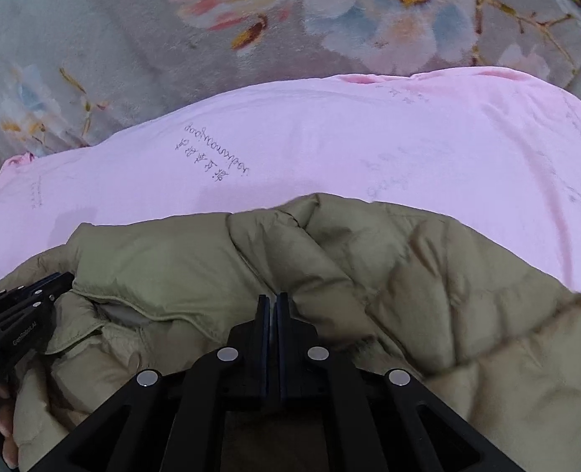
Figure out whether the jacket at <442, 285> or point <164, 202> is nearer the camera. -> The jacket at <442, 285>
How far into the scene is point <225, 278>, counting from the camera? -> Approximately 12.9 centimeters
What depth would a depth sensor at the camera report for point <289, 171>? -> Approximately 21.5 centimeters
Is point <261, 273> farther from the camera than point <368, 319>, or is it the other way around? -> Point <261, 273>
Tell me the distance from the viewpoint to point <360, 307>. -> Approximately 11.3 centimeters
